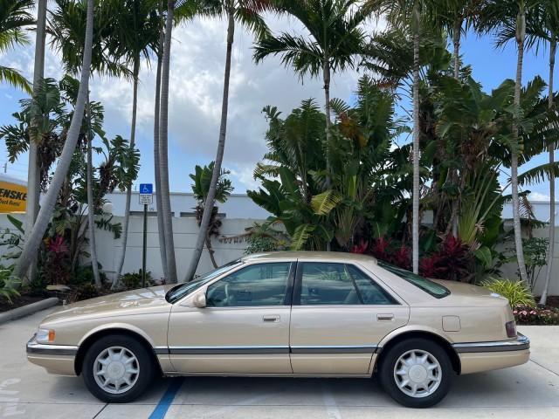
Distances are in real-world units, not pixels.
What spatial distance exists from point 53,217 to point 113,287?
7.07 feet

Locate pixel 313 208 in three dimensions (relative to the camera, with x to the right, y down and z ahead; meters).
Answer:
(0.71, -0.03, 10.44)

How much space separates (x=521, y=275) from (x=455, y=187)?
7.13 feet

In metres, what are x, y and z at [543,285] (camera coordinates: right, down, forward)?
(6.04, 1.75, 11.33)

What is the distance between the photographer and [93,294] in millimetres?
10078

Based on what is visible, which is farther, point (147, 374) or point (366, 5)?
point (366, 5)

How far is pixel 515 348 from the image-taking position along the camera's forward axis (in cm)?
469

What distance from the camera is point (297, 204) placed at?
10.5 metres

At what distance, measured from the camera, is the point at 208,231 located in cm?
1183

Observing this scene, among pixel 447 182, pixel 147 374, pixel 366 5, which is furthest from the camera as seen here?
pixel 447 182

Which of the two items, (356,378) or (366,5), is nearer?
(356,378)

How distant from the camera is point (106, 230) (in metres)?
12.1

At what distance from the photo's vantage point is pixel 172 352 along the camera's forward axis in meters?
4.70

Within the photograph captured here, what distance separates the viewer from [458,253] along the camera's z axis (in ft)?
32.4

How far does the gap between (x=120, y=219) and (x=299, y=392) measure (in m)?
8.44

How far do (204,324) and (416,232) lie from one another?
18.3 ft

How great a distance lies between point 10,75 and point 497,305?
13.0 metres

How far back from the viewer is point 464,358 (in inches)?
183

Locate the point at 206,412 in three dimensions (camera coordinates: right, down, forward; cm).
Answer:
(-67, 187, 458)

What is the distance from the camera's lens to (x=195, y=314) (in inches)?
186

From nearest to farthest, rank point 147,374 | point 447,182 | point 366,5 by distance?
point 147,374
point 366,5
point 447,182

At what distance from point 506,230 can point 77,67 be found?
10.7 meters

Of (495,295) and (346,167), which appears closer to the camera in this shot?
(495,295)
